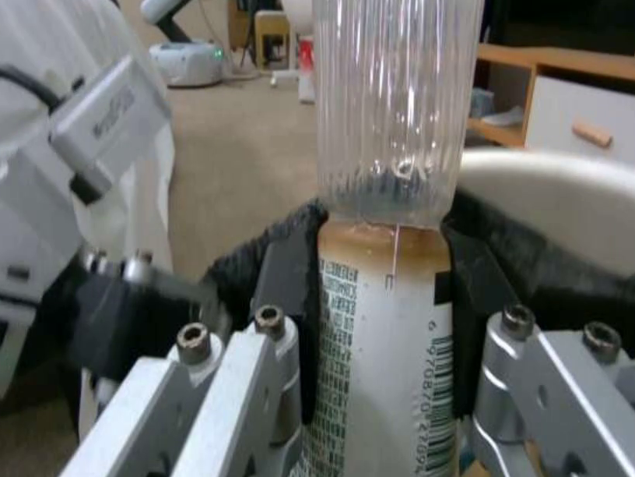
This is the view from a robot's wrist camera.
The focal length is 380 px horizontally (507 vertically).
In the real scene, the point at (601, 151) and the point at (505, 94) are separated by 58.9 cm, point to point.
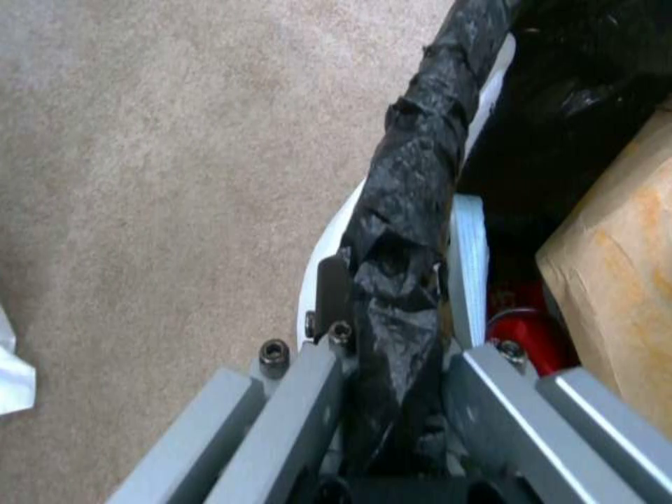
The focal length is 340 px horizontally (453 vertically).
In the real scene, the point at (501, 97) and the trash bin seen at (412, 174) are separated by 8.9 cm, point to point.
